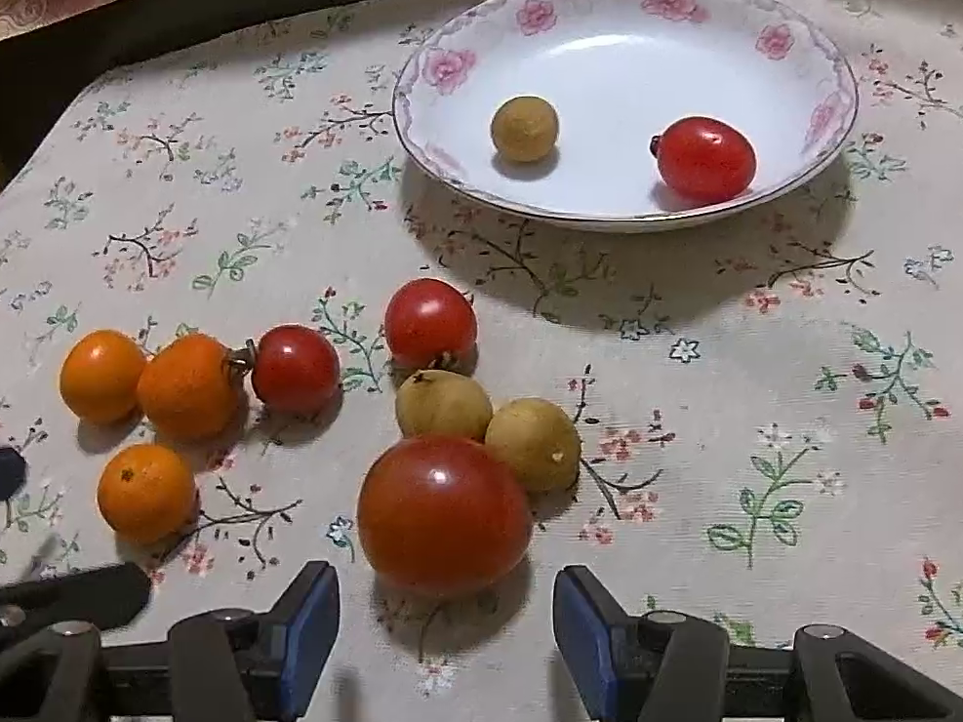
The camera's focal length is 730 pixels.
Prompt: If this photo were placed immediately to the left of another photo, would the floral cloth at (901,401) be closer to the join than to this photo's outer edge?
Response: yes

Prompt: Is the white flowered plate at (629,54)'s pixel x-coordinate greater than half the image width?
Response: yes

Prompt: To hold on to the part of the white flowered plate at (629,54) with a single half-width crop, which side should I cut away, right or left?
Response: left

